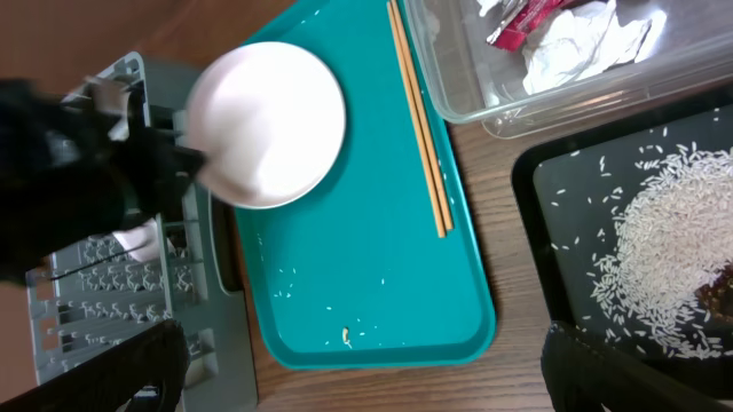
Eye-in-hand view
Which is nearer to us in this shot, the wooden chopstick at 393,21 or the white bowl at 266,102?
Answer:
The wooden chopstick is nearer the lens.
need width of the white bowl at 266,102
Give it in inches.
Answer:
Around 7.3 inches across.
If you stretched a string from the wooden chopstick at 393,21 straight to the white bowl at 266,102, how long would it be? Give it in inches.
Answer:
6.8 inches
